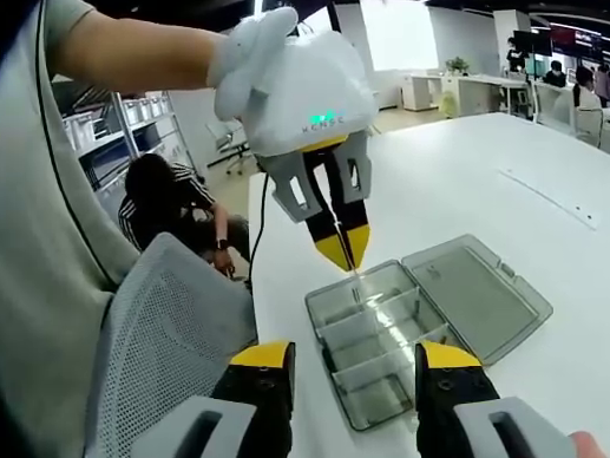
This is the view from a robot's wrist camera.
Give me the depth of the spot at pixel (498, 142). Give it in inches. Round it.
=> The depth is 23 in.
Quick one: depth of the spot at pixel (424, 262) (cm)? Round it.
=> The camera is 28 cm from the spot at pixel (424, 262).
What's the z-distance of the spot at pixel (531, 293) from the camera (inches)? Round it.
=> Estimated at 7 in.
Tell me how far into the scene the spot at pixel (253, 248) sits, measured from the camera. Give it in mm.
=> Roughly 469 mm from the viewpoint.
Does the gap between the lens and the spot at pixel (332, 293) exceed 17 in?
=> Nope
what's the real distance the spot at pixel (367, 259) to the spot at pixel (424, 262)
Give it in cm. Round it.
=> About 10 cm apart.
